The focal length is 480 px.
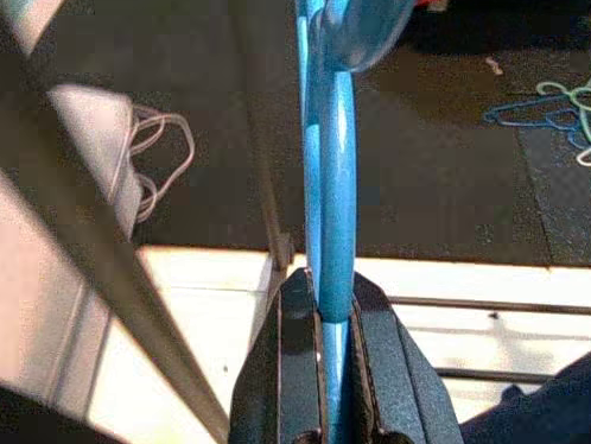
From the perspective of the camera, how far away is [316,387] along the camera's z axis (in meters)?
0.07

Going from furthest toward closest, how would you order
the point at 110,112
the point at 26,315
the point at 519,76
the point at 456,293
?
1. the point at 519,76
2. the point at 456,293
3. the point at 110,112
4. the point at 26,315

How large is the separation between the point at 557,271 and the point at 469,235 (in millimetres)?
165

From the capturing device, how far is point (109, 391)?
0.77m

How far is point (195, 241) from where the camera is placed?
92.3 cm

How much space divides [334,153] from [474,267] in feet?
2.94

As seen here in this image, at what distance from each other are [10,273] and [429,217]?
0.73 m

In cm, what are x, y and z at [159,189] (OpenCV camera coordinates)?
(-28.3, -6.9, 99.7)

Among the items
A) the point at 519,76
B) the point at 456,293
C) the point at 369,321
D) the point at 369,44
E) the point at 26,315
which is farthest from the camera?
the point at 519,76

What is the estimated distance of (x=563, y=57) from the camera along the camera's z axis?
3.953 ft

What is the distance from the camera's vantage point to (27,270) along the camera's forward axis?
0.49 metres

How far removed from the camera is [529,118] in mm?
1098

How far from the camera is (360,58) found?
0.218 feet

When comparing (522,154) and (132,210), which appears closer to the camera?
(132,210)

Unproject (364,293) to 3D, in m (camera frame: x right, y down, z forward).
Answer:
(0.013, 0.013, 0.091)

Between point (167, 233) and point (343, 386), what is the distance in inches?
35.21

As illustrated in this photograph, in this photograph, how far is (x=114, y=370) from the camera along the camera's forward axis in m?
0.78

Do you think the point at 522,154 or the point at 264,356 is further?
the point at 522,154

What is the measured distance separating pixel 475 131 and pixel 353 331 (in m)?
1.10

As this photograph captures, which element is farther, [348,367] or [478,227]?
[478,227]

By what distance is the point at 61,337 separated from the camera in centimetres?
51.5

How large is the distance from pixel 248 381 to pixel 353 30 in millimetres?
53

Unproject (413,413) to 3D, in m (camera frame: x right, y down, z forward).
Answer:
(0.017, 0.027, 0.069)
